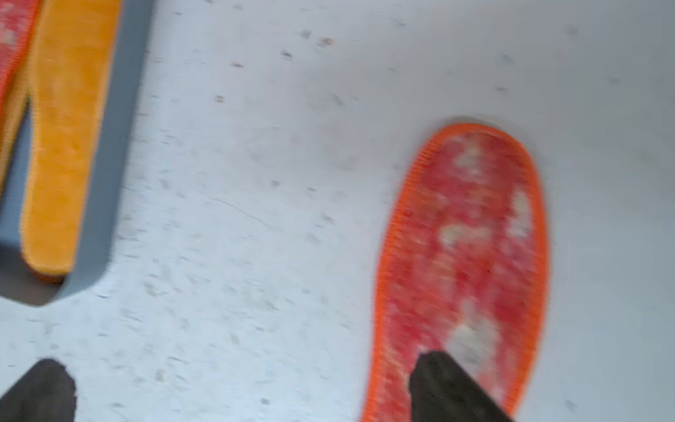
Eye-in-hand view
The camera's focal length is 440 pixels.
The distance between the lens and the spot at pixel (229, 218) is 27.4 cm.
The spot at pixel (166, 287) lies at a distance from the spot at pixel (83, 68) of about 15.9 cm.
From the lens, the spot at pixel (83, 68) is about 27.7 cm away.
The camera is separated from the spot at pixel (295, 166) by 27.0 cm.
